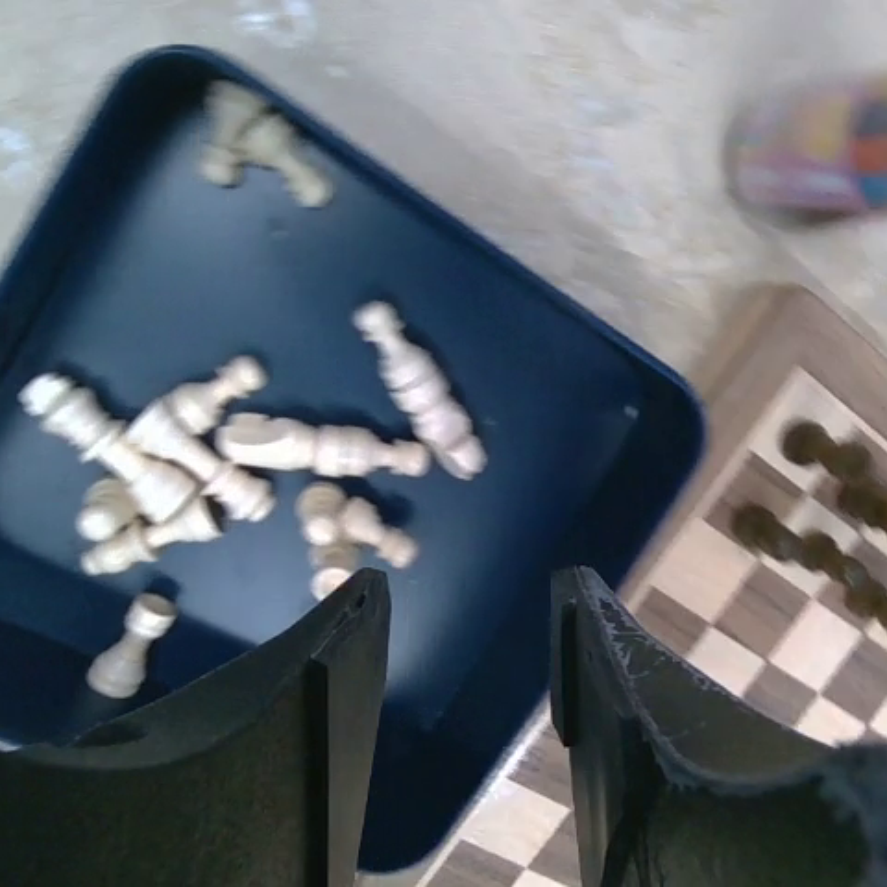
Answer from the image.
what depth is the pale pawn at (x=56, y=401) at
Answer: 0.230 meters.
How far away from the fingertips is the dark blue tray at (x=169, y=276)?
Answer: 0.156 meters.
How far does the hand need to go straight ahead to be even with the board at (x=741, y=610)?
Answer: 0.072 meters.
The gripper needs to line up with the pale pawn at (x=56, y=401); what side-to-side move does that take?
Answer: 0.128 meters left.
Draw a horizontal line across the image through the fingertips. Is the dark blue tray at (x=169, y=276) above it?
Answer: Yes.
